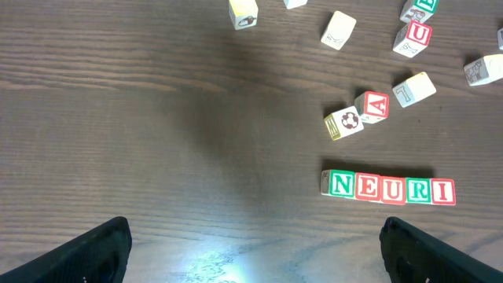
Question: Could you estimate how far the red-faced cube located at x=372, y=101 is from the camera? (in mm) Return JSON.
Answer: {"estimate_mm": 306}

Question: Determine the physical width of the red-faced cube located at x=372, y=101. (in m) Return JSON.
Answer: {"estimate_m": 0.037}

